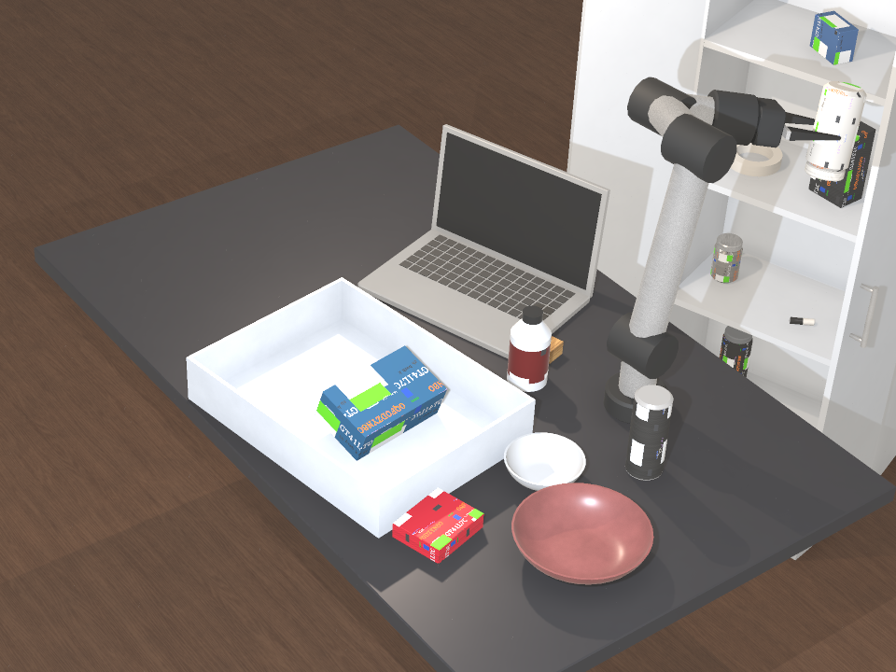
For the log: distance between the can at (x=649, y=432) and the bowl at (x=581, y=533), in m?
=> approx 0.17 metres
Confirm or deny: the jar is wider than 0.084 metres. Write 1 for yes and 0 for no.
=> 0
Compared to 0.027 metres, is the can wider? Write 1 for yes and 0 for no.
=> 1
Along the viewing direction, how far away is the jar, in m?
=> Roughly 2.70 metres from the viewpoint.
